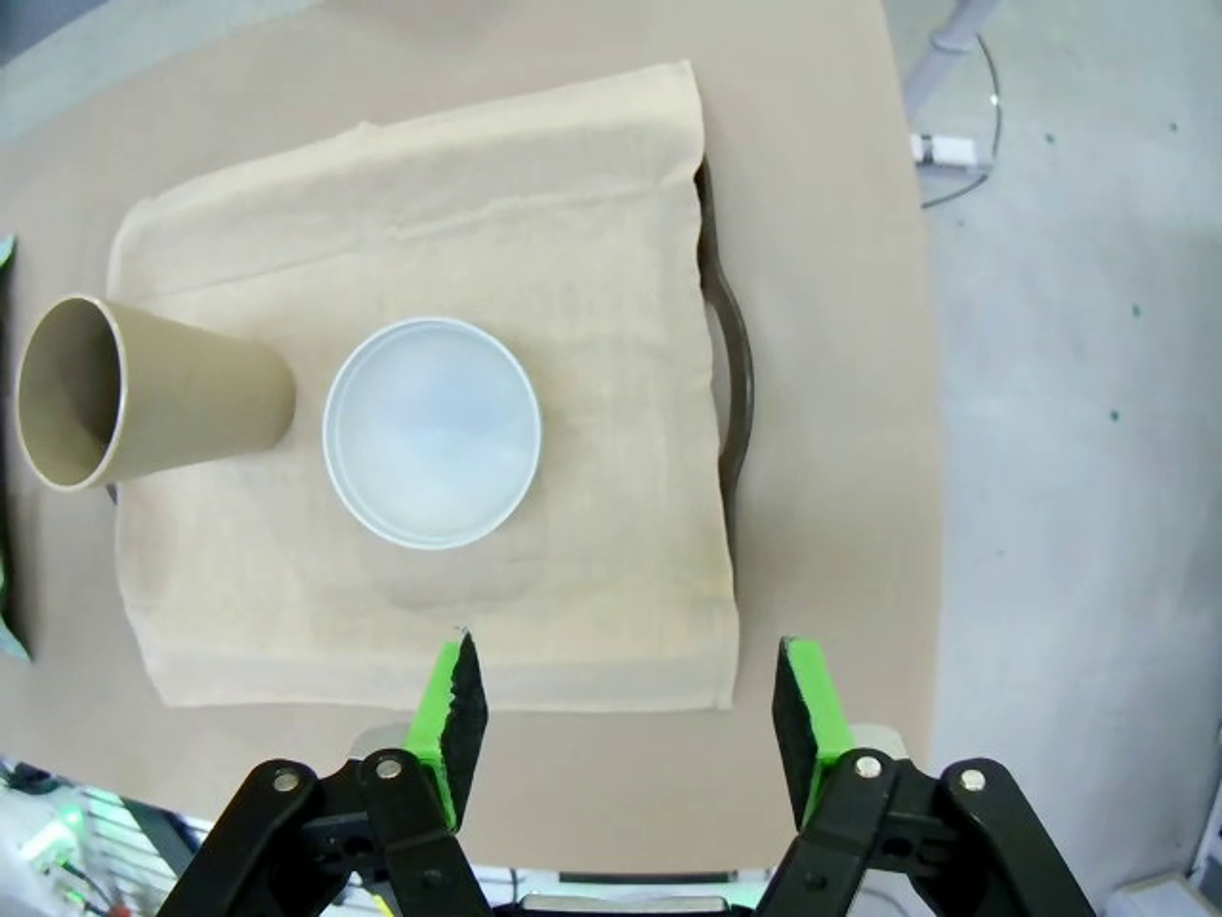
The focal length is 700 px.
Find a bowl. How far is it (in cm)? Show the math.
Position in the image: (432, 432)
Opposite edges: (432, 319), (432, 549)
Apparent span = 549 − 319 = 230 px
True span ≈ 12.0 cm
Distance from the camera = focal length × true span / apparent span = 700 × 12.0 / 230 = 36.5 cm
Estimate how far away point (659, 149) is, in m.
0.353
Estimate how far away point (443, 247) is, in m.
0.383
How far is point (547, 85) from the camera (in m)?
0.372
